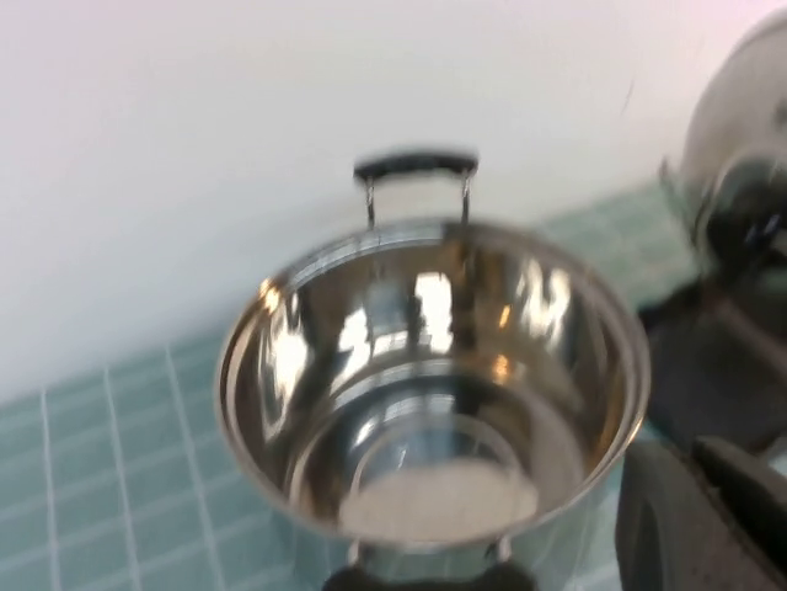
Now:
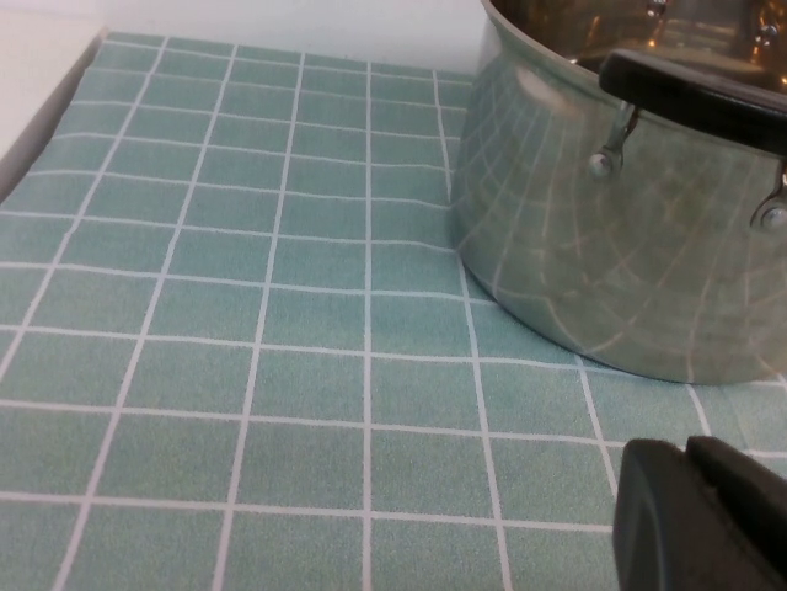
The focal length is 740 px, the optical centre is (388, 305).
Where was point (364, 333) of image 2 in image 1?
out of view
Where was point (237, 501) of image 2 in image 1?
out of view
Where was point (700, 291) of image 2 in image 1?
out of view
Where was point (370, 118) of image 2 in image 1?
[182, 422]
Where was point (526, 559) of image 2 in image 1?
out of view
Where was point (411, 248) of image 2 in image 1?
[256, 572]
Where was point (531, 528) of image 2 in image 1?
out of view
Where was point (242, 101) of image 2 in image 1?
[63, 458]
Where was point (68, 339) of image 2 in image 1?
out of view
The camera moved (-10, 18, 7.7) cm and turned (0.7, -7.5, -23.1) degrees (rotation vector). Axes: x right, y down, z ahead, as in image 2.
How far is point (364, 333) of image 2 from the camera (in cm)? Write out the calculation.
In image 1: out of view, so can't triangulate
Depth ~ 36.9 cm
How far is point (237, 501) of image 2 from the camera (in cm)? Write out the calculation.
In image 1: out of view, so can't triangulate
Depth ~ 28.9 cm
